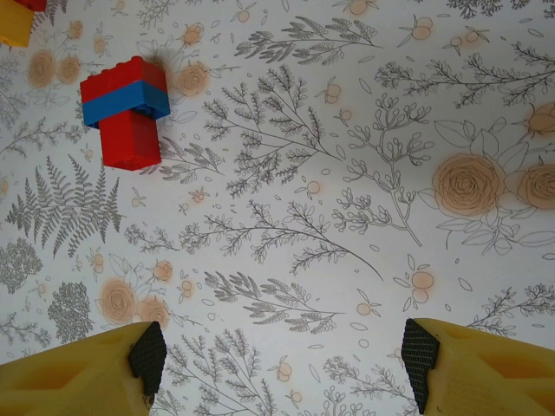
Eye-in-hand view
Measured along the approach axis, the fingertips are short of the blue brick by 20.3cm.
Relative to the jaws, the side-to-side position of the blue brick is 10.6cm left.
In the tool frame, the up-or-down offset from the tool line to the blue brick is 3.9cm up.
